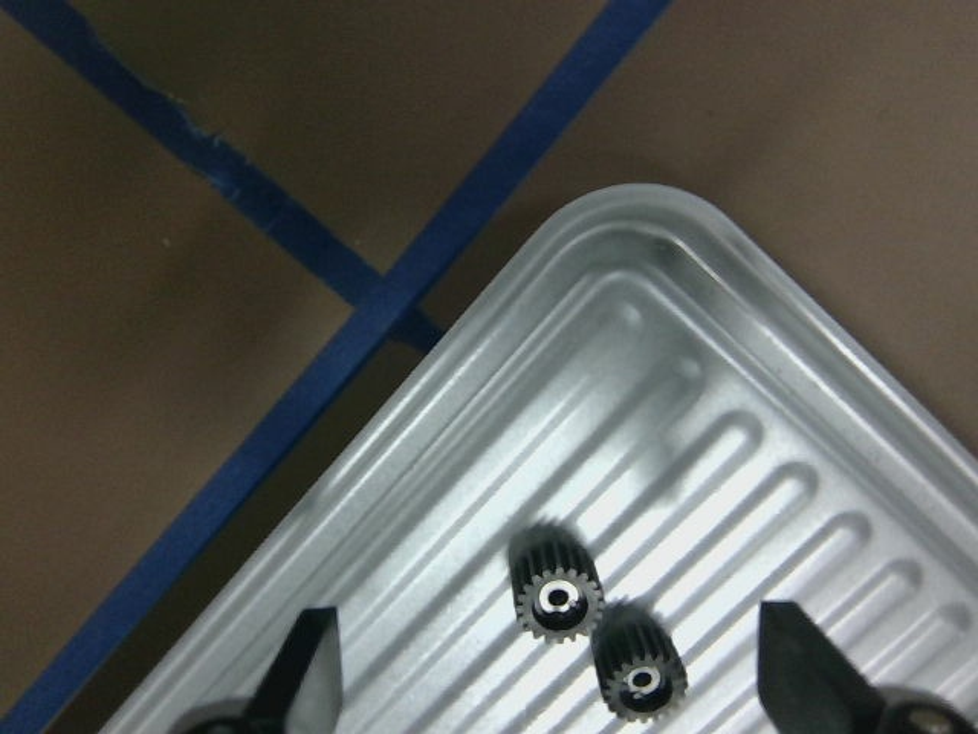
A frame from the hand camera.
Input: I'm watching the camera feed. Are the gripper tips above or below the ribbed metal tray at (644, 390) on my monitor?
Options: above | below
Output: below
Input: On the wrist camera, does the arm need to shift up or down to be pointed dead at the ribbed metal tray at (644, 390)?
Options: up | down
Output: up
